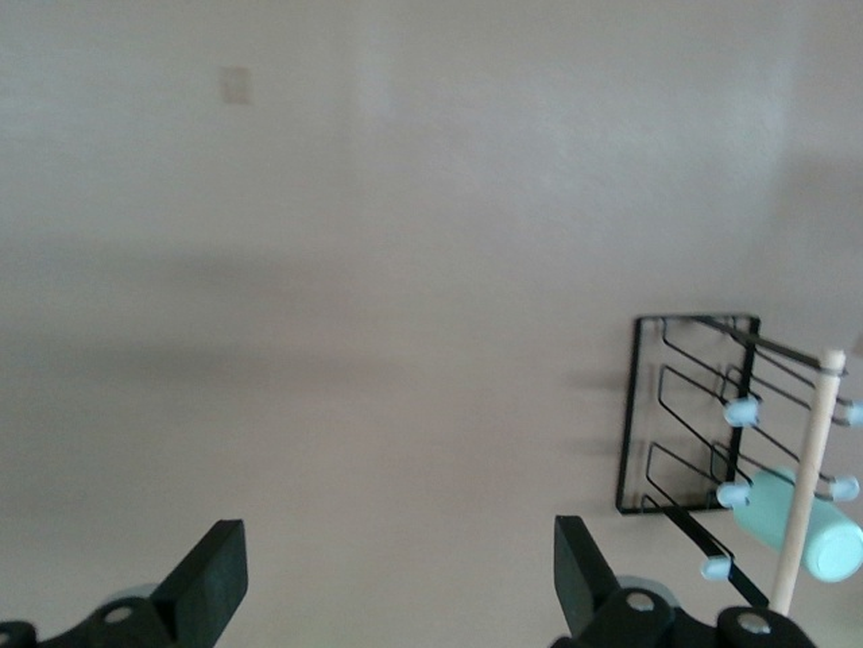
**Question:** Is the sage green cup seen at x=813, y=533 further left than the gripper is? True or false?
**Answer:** False

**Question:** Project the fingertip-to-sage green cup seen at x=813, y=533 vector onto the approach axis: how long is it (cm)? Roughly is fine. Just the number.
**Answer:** 24

